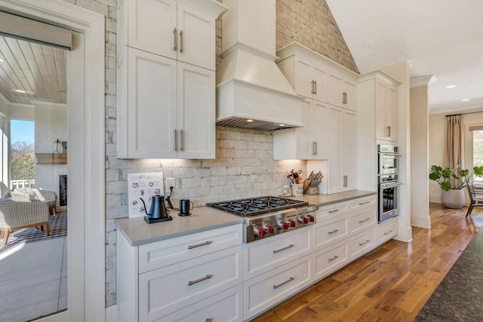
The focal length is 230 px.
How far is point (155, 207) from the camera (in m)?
1.828
